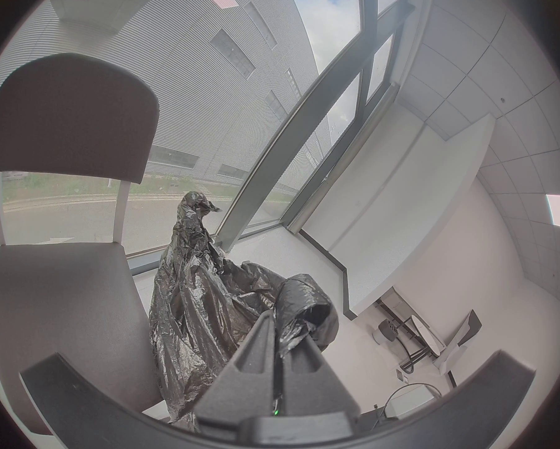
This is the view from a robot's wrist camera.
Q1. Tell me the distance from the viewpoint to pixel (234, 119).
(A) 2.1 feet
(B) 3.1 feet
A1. (A)

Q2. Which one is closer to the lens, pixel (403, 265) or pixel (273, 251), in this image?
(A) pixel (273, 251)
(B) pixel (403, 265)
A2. (B)

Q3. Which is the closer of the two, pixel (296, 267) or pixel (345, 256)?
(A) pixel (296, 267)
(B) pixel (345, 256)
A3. (A)

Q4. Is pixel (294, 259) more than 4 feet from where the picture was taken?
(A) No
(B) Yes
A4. (B)

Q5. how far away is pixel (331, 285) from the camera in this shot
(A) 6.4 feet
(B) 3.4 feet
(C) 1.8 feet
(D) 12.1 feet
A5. (A)

